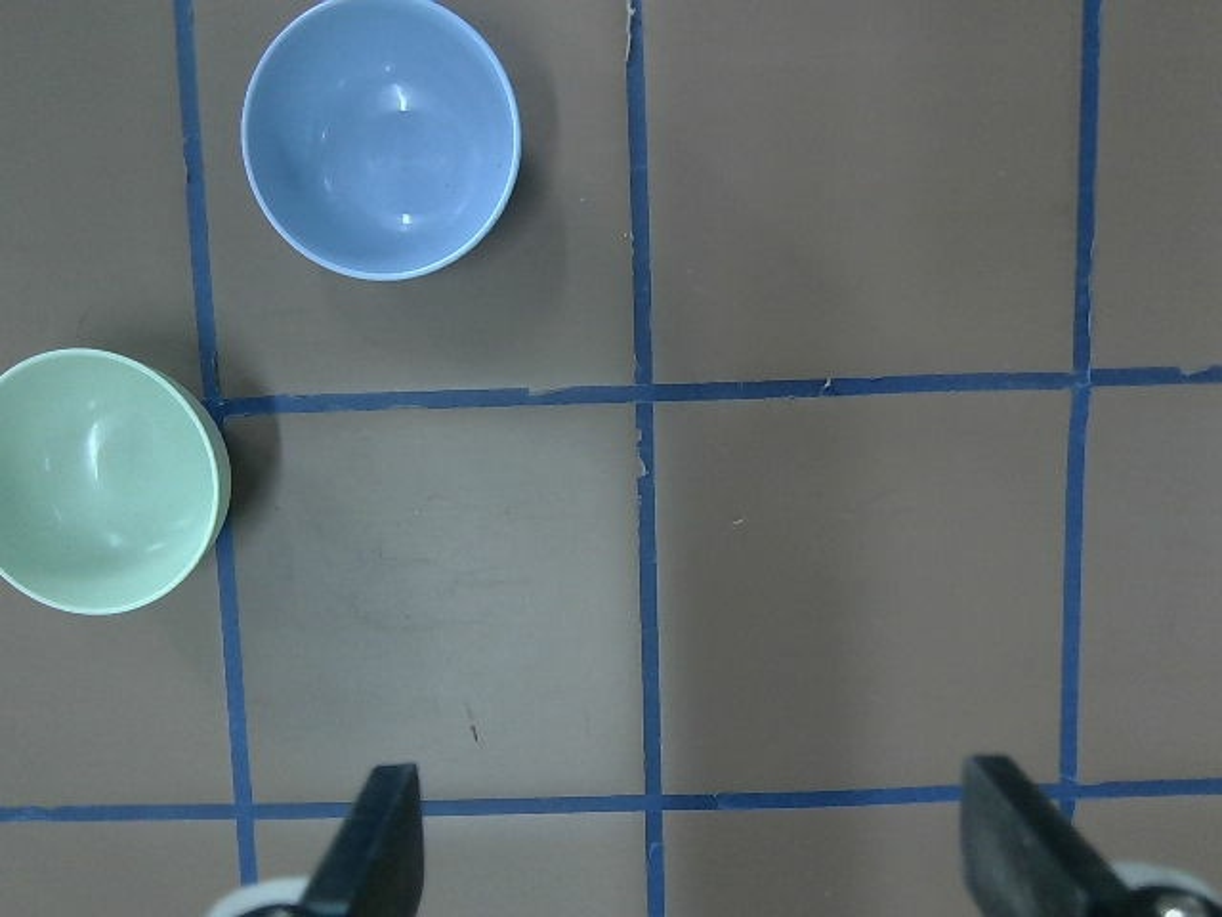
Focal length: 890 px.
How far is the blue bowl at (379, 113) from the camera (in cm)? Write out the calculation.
Actual size ~ 13.4 cm
Edges: (241, 140), (520, 140)
Size in the image = 520 - 241 = 279 px
Depth = focal length * actual size / size in the image = 890 * 13.4 / 279 = 42.7 cm
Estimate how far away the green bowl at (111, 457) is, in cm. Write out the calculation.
Actual size ~ 13.1 cm
Edges: (115, 354), (115, 612)
Size in the image = 612 - 354 = 258 px
Depth = focal length * actual size / size in the image = 890 * 13.1 / 258 = 45.2 cm
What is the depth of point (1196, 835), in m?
0.51
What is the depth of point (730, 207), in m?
0.48
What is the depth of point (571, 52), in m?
0.47
